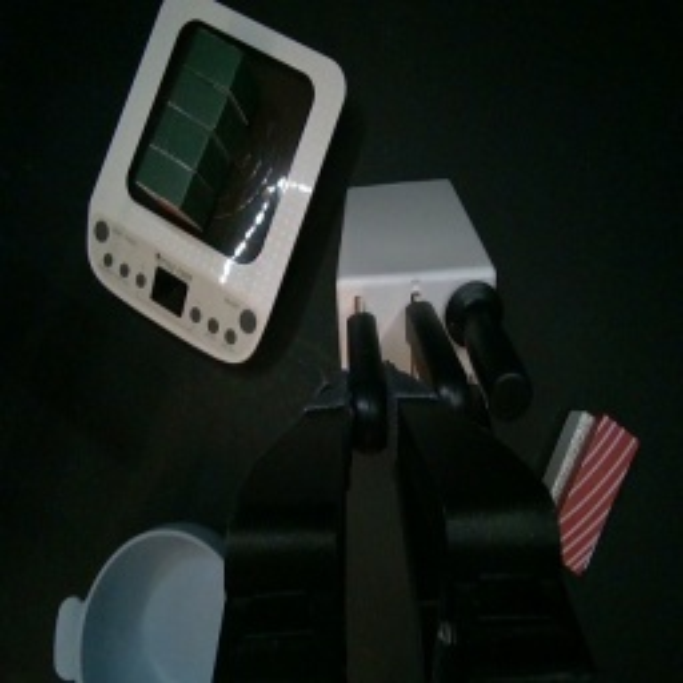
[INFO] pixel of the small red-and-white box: (596,481)
